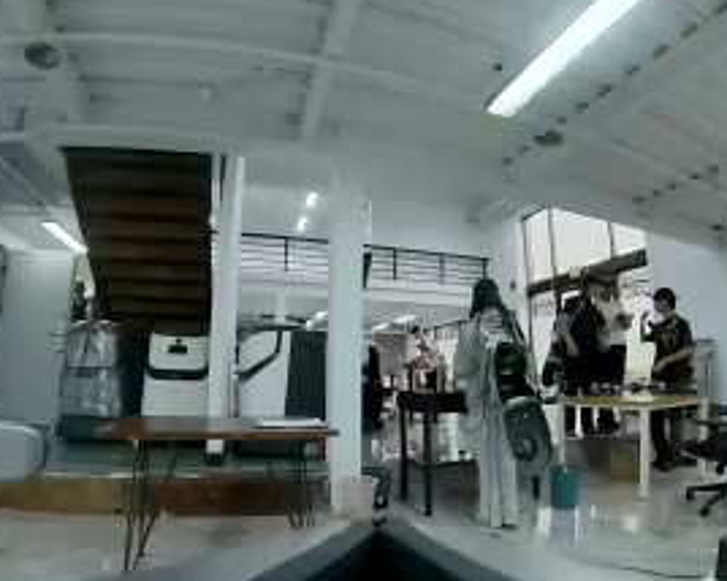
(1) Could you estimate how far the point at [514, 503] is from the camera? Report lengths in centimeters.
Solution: 230.5 cm
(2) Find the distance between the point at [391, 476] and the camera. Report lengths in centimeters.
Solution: 290.2 cm
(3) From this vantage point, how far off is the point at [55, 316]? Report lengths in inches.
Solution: 171.7 in
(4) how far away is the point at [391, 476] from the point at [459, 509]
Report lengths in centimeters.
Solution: 56.2 cm
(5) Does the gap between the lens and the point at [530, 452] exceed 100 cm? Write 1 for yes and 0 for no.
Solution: 1
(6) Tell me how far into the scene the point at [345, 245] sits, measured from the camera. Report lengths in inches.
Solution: 123.8 in
